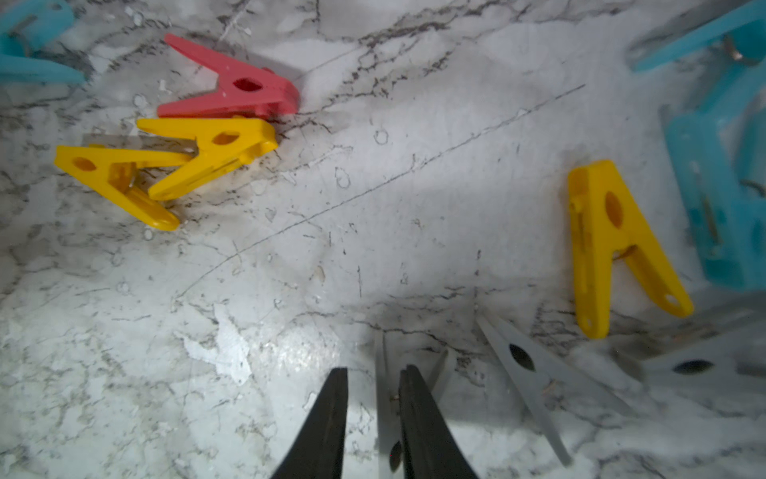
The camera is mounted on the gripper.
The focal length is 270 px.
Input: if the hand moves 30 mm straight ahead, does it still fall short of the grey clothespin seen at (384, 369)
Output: no
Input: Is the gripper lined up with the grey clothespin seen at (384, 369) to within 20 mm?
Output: yes
